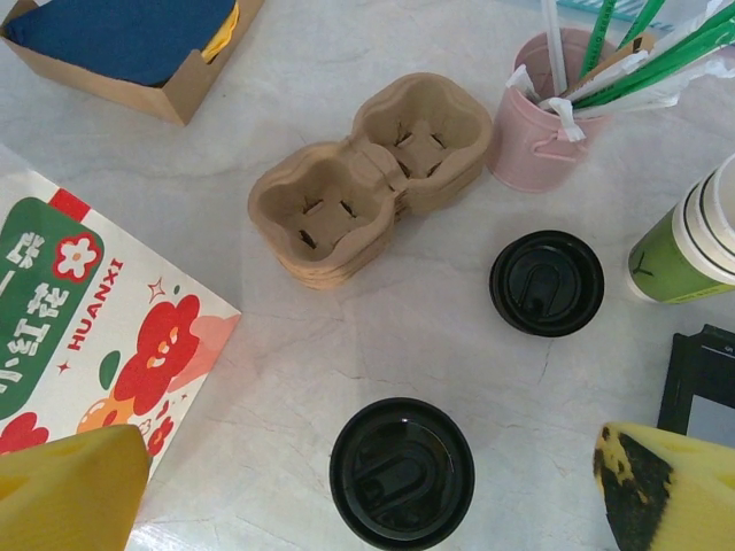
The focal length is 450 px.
Q1. If we want the black lid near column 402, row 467 and the lidless green cup less likely to touch, which way should the black lid be nudged sideways in the picture, left or right?
A1. left

Q2. The lidless green cup would fall on which page of a book spread, right or left, if the image is printed as-is?
A2. right

Q3. Using a heat-style depth colormap where near is light and far is dark, would the black lid or the brown cup carrier be the darker patch? Answer the brown cup carrier or the black lid.
A3. the brown cup carrier

Q4. Switching sharp focus from the black lid to the brown cup carrier, should the focus distance move farther or nearer?
A4. farther

